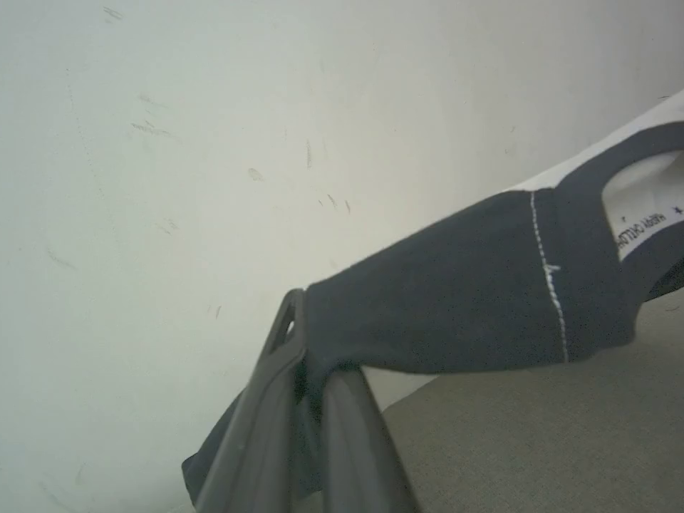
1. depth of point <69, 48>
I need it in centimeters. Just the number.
26.2
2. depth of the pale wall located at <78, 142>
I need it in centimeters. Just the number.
28.4
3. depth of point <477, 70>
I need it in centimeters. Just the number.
43.4
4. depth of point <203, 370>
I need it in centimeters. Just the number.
38.9
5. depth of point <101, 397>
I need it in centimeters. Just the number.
34.8
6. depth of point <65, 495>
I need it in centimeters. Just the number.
35.5
